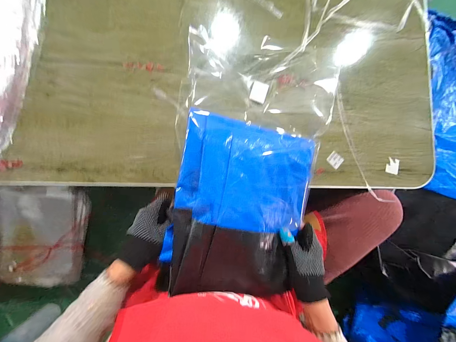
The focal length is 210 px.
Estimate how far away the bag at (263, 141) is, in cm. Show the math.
Edge pixels: (198, 30), (200, 221)
True size ≈ 33.3 cm
Apparent size = √((200 - 198)² + (221 - 30)²) = 191 px
Distance from the camera = focal length × true size / apparent size = 210 × 33.3 / 191 = 36.6 cm
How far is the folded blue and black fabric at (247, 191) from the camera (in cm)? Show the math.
Edge pixels: (210, 112), (172, 295)
True size ≈ 29.3 cm
Apparent size = √((210 - 172)² + (295 - 112)²) = 187 px
Distance from the camera = focal length × true size / apparent size = 210 × 29.3 / 187 = 32.9 cm
